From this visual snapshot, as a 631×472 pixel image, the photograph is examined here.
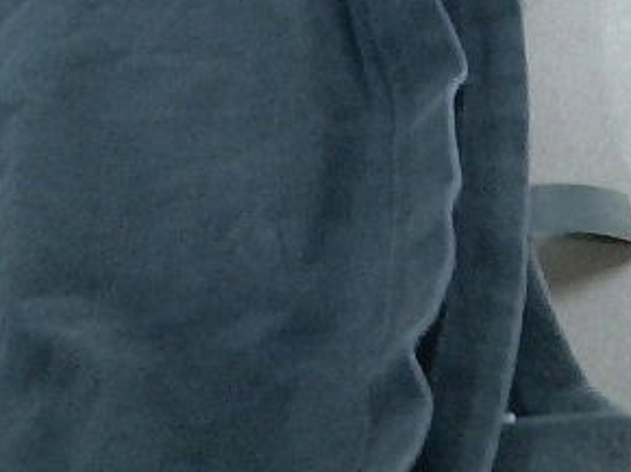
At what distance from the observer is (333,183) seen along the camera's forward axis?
0.859 ft

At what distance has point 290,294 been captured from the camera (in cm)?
24.9

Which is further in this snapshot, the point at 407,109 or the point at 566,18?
the point at 566,18

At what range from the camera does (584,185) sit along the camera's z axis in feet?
0.854

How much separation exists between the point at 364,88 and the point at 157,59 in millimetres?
63

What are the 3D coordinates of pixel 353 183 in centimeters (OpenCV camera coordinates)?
(1.0, -1.3, 26.1)

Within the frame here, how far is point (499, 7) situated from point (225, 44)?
7.6 centimetres

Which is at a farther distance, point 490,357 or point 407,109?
point 407,109

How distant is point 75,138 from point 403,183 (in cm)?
9.7

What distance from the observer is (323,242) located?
25.4 centimetres

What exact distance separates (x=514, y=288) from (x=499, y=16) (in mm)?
80

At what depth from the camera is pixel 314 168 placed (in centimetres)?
26.4

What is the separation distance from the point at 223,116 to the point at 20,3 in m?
0.088

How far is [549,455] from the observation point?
218 mm

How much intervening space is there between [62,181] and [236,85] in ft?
0.182

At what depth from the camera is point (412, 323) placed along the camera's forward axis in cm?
23.3

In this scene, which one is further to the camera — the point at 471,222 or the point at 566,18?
the point at 566,18

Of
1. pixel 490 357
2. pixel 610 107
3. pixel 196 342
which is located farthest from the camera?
pixel 610 107

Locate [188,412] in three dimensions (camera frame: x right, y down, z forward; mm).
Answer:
(-30, 42, 237)

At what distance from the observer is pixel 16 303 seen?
0.858 ft

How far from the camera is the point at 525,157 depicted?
0.249 m

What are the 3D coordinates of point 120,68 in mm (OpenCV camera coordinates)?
(-57, -49, 296)

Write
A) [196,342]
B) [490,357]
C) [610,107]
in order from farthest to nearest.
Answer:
[610,107] > [196,342] > [490,357]
